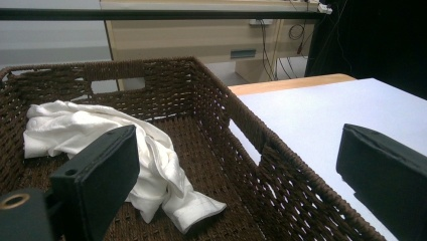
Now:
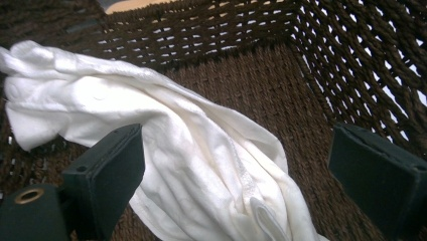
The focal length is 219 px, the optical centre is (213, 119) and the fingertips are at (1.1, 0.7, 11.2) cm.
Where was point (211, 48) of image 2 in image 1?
[148, 117]
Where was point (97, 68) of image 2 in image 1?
[87, 107]
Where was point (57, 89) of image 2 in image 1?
[63, 118]
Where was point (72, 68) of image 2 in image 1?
[75, 106]
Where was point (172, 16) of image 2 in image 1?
[127, 97]
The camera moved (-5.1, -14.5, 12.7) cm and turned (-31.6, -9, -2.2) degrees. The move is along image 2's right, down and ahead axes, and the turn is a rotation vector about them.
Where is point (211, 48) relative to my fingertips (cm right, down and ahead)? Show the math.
Match in image 1: (148, 117)
Lens distortion: small
Without the rotation = (148, 117) rotated by (31.6, 9, 2.2) degrees = (179, -18)
Parallax in y = -18 - 48 = -66 px
Pixels from centre = -18 - 119 = -137 px
Depth = (focal length · move down - pixels from centre · move ahead) / parallax = (219 · (-14.5) - (-137) · 12.7) / (-66) = (-3175.5 - (-1739.9)) / (-66) = -1435.6 / (-66) = 21.8 cm
Right of the camera = (x - centre x) · depth / focal length = (211 - 213) · 21.8 / 219 = -0.2 cm
Down from the camera = (y - centre y) · depth / focal length = (48 - 119) · 21.8 / 219 = -7.1 cm
From the fingertips = (right, down, depth) - fingertips = (-0.2, -7.1, 21.8) - (1.1, 0.7, 11.2) = (-1.3, -7.8, 10.6) cm
Between the fingers? no
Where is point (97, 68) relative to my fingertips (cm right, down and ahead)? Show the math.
Match in image 1: (87, 107)
Lens distortion: small
Without the rotation = (87, 107) rotated by (31.6, 9, 2.2) degrees = (112, -31)
Parallax in y = -31 - 68 = -99 px
Pixels from centre = -31 - 119 = -150 px
Depth = (focal length · move down - pixels from centre · move ahead) / parallax = (219 · (-14.5) - (-150) · 12.7) / (-99) = (-3175.5 - (-1905)) / (-99) = -1270.5 / (-99) = 12.8 cm
Right of the camera = (x - centre x) · depth / focal length = (97 - 213) · 12.8 / 219 = -6.8 cm
Down from the camera = (y - centre y) · depth / focal length = (68 - 119) · 12.8 / 219 = -3.0 cm
From the fingertips = (right, down, depth) - fingertips = (-6.8, -3.0, 12.8) - (1.1, 0.7, 11.2) = (-7.9, -3.7, 1.6) cm
Between the fingers? no
